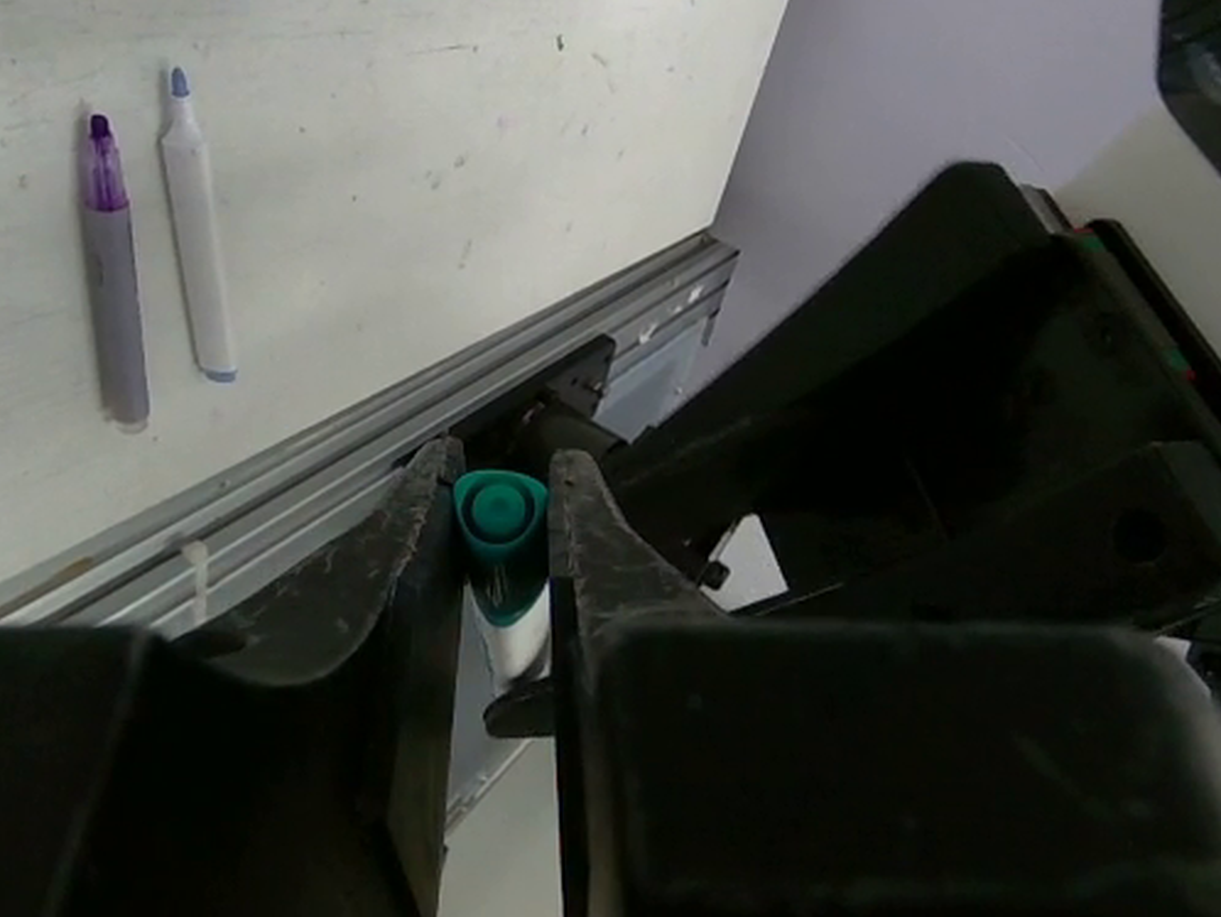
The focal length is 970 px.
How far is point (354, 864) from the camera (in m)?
0.068
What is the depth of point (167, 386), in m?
0.322
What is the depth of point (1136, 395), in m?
0.143
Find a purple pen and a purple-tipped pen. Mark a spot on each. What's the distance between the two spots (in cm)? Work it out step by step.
Purple pen: at (109, 229), depth ≈ 26.2 cm
Purple-tipped pen: at (104, 165), depth ≈ 25.2 cm
Offset in the image plane ≈ 1.6 cm
Depth offset = 26.2 - 25.2 = 1.0 cm
Total distance = sqrt(offset in the image plane^2 + depth offset^2) = sqrt(1.6^2 + 1.0^2) = 1.9 cm
